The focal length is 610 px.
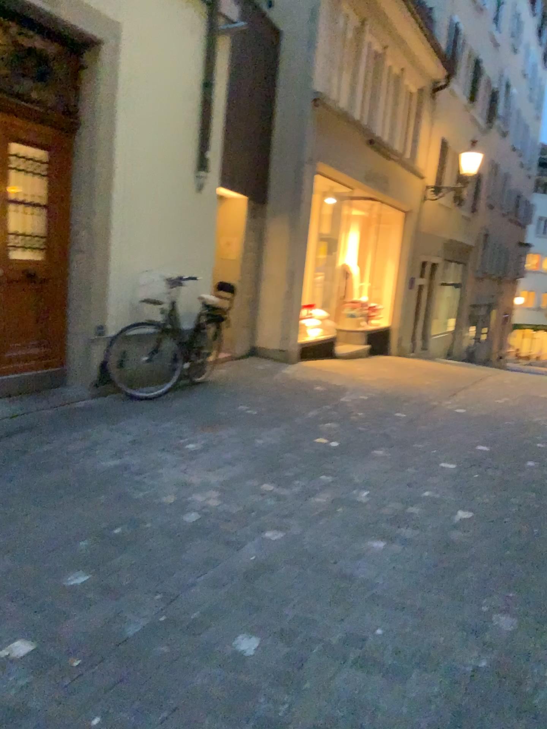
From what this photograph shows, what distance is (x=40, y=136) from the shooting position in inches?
187

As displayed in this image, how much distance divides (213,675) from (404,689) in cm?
61

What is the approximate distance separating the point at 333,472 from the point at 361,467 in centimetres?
27

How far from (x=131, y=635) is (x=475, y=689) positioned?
1.16 metres

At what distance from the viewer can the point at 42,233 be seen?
491cm

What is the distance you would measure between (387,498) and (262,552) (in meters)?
1.09

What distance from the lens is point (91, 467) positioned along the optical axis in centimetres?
358

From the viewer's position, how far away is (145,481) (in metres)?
3.47

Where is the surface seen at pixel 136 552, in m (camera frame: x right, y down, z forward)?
(-0.59, 0.86, 2.65)

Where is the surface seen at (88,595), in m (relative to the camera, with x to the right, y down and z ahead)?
(-0.70, 0.91, 2.30)

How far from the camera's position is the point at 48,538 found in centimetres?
268

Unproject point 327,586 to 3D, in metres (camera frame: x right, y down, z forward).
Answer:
(0.23, 0.95, 2.51)

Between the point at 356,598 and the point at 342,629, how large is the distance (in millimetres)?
239

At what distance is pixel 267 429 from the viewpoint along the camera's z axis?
485 centimetres

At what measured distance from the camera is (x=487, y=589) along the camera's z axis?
8.48 ft

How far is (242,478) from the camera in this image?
3.71 m

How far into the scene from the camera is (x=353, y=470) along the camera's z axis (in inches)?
160

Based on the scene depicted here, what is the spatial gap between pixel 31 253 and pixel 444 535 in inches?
145
